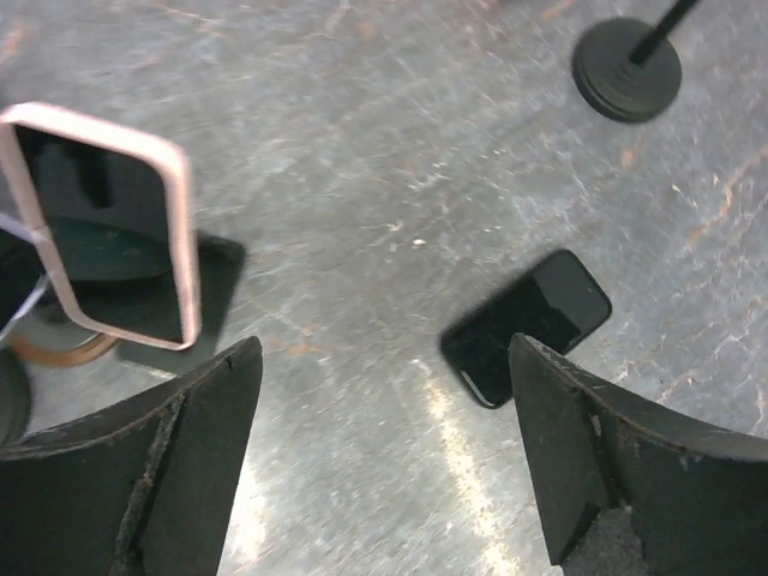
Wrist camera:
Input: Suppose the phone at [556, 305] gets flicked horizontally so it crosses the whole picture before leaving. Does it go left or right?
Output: left
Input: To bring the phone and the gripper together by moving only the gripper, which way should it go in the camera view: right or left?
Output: right
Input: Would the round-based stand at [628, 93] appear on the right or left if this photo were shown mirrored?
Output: left
